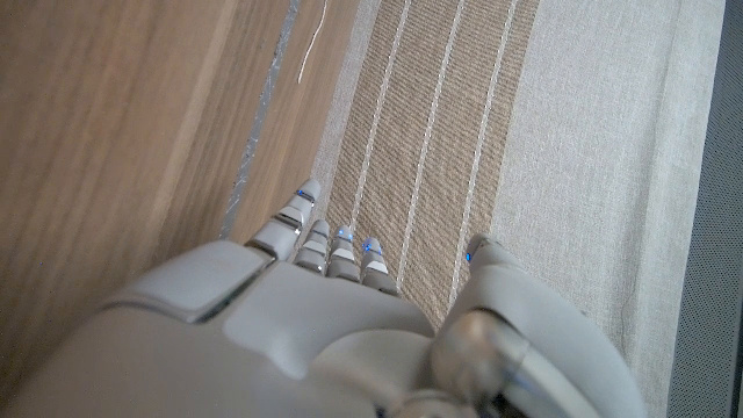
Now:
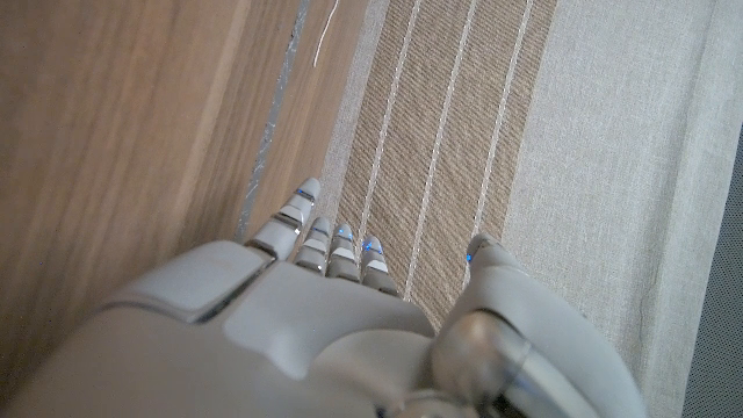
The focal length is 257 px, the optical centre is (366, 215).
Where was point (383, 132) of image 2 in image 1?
[369, 147]
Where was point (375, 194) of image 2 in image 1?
[362, 205]
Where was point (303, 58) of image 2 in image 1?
[287, 75]
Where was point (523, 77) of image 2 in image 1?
[503, 94]
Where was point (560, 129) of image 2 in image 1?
[539, 144]
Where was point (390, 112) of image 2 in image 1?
[376, 126]
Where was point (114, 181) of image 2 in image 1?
[80, 199]
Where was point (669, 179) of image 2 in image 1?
[642, 191]
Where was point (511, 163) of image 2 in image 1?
[494, 176]
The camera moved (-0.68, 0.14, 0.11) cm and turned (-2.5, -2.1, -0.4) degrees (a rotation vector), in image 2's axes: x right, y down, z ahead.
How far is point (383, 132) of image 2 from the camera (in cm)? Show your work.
Match in image 1: (369, 147)
Lens distortion: small
Without the rotation = (369, 147) rotated by (2.5, 2.1, 0.4) degrees = (379, 135)
Parallax in x = 379 − 383 = -4 px, too small to triangulate
Depth by eye ≈ 47.5 cm
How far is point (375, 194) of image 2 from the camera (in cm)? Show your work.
Match in image 1: (362, 205)
Lens distortion: small
Without the rotation = (362, 205) rotated by (2.5, 2.1, 0.4) degrees = (372, 194)
Parallax in x = 372 − 375 = -3 px, too small to triangulate
Depth by eye ≈ 47.0 cm
